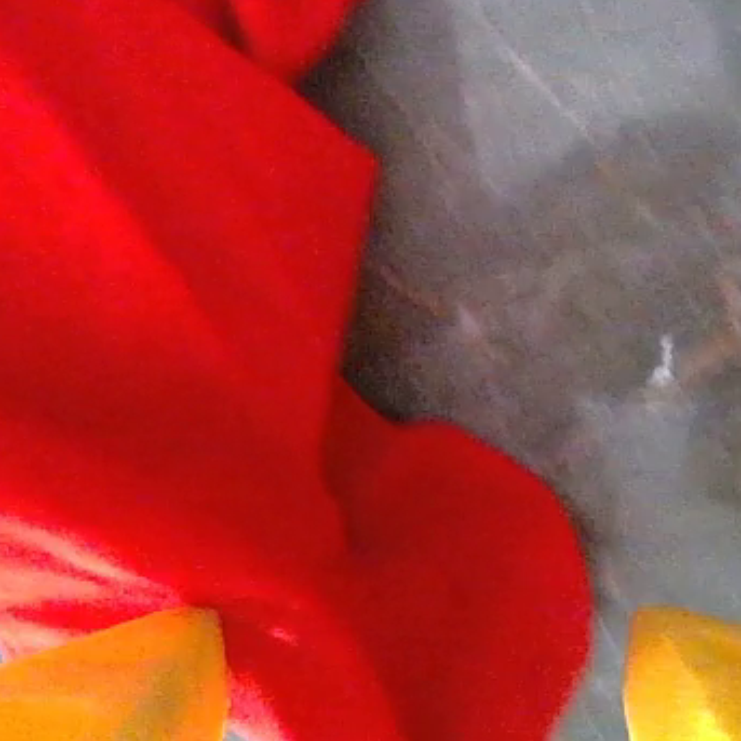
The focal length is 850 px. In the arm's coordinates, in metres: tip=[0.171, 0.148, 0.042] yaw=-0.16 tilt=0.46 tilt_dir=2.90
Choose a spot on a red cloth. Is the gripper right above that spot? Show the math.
Red cloth: at (46, 227)
Where the gripper would land: (494, 540)
Error right in the image ≈ -0.040 m
Error up in the image ≈ 0.044 m
Image right, in the arm's axes = (cos(yaw), sin(yaw)) = (cos(-0.16), sin(-0.16)) = (0.987, -0.159)
Image up, in the arm's axes = (-sin(yaw), cos(yaw)) = (0.159, 0.987)
Move = error right × image right + error up × image up = -0.040 × (0.987, -0.159) + 0.044 × (0.159, 0.987) = (-0.032, 0.050) m
Target = tip + move = (0.171, 0.148) + (-0.032, 0.050) = (0.139, 0.198) m
Distance to move = √((-0.032)² + 0.050²) = 0.059 m
Lined up (within 0.02 m)? 0.059 ≥ 0.02, so no
